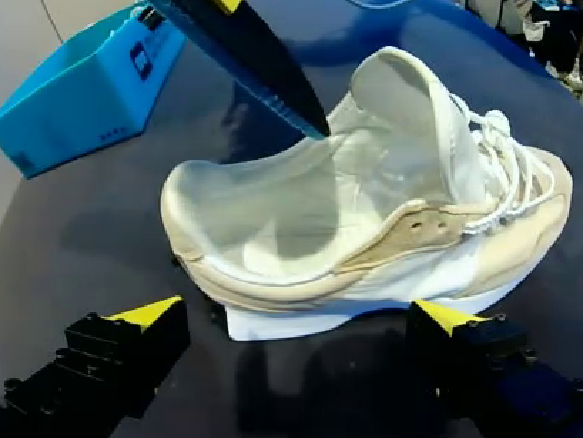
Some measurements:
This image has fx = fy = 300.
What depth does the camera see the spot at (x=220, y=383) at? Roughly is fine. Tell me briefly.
Maybe 0.19 metres.
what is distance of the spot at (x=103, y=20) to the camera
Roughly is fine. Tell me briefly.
It's roughly 0.48 metres from the lens.
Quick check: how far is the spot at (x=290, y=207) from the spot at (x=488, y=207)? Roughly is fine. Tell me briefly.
Somewhere around 0.11 metres.
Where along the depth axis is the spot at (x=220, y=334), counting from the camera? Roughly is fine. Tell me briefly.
0.21 metres from the camera.
